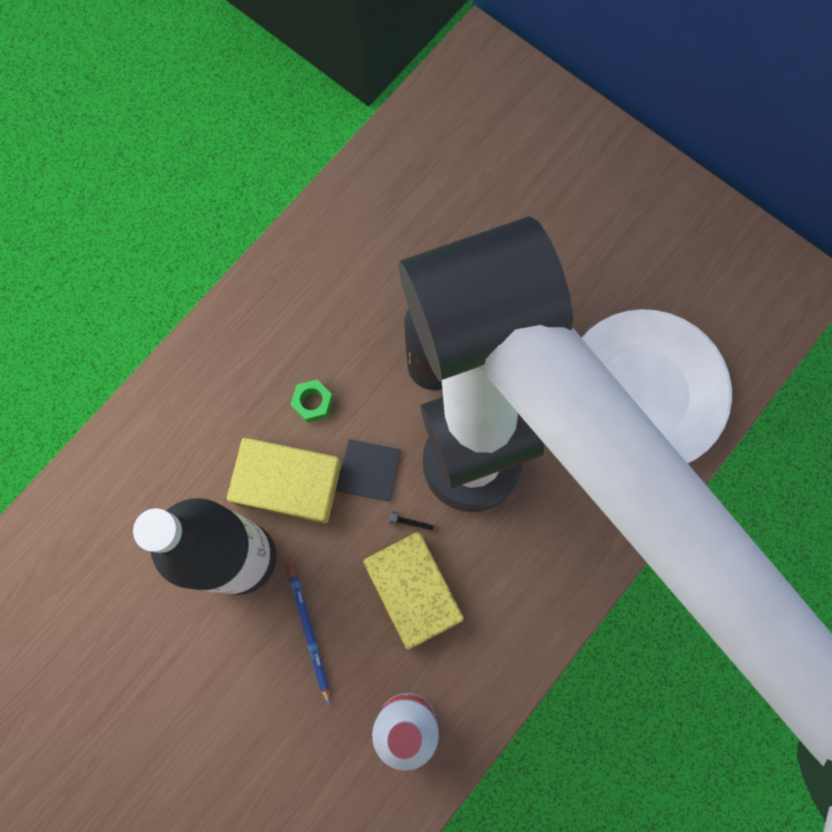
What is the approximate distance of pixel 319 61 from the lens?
70.91 inches

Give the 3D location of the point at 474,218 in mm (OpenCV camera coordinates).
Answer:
(67, -225, 1009)

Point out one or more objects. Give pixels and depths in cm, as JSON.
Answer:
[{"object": "pen", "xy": [308, 631], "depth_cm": 90.0}]

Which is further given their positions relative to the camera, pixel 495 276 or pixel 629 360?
pixel 629 360

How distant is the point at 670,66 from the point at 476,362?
0.57m

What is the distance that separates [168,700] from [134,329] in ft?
3.23

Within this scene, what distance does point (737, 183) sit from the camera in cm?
101.8

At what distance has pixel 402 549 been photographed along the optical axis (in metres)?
0.89

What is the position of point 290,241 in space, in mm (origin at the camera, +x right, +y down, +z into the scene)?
(-142, -197, 1005)

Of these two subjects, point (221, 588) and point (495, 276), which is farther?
point (221, 588)

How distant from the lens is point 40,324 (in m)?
1.72

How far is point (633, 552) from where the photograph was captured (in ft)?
3.03

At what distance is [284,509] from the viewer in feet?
2.94

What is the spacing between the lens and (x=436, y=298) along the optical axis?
0.51m

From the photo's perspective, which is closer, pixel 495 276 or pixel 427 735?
pixel 495 276

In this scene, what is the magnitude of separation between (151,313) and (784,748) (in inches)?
55.28

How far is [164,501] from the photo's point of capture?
3.085ft

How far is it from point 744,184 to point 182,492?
2.344 feet
